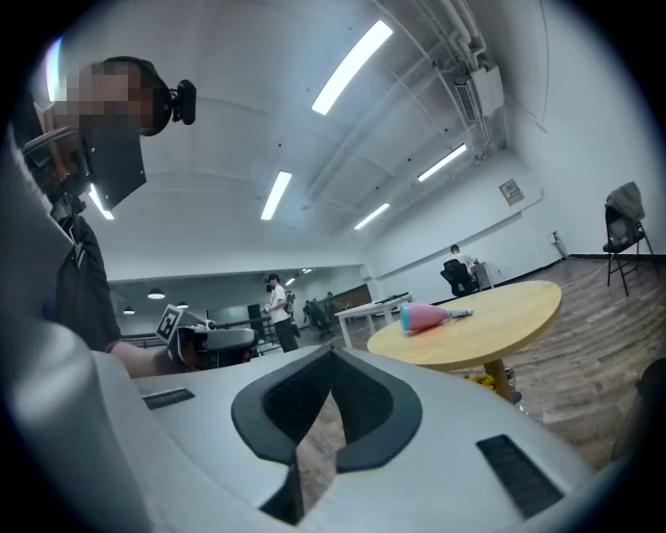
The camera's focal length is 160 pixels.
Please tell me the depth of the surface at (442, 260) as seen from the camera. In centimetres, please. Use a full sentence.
From the lens, the surface at (442, 260) is about 425.1 cm away.

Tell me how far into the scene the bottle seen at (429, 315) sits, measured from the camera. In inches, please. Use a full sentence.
The bottle seen at (429, 315) lies at roughly 16.9 in from the camera.

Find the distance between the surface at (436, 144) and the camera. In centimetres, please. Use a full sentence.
The surface at (436, 144) appears at a camera distance of 283.4 cm.

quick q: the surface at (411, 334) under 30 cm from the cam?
no

